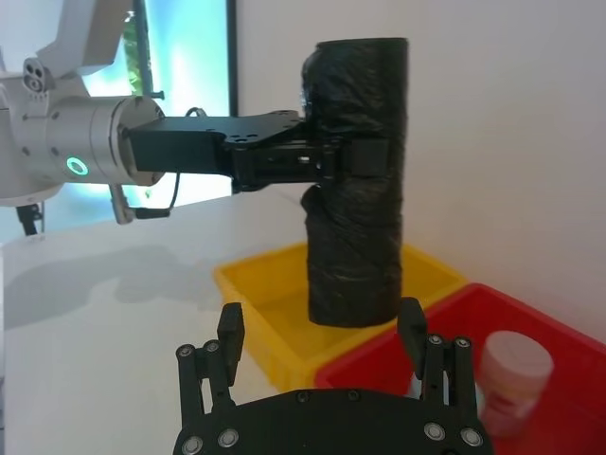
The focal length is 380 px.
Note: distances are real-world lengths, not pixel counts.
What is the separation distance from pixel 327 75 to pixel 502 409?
299mm

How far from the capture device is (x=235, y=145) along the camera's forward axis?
0.181 m

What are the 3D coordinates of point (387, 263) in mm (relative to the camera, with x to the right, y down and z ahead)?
(47, 21, 210)

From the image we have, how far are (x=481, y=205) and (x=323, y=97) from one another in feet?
1.123

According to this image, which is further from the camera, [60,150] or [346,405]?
[60,150]

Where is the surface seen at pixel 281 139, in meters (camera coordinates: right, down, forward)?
(-0.011, -0.045, 0.194)

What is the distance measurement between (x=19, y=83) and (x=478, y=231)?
0.474 m

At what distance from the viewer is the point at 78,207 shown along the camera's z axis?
6.101ft

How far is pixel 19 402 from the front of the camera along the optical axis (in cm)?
33.7

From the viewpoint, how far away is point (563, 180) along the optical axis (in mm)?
381

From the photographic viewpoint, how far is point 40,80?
0.230 m

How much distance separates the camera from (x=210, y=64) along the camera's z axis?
1.014 meters

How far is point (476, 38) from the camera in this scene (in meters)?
0.420

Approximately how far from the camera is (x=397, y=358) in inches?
13.80

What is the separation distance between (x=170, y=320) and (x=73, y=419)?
0.456 ft

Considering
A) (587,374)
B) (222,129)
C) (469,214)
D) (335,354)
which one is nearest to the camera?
(222,129)

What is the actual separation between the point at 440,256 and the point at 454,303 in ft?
0.474

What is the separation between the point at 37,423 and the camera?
32.0 cm

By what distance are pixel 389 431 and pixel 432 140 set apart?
452 mm

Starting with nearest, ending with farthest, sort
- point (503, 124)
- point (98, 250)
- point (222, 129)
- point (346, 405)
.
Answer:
point (346, 405) → point (222, 129) → point (503, 124) → point (98, 250)

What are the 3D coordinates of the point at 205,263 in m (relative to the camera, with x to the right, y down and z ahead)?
(-0.146, 0.056, 0.559)

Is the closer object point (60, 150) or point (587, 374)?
point (60, 150)

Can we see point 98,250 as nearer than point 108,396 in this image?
No
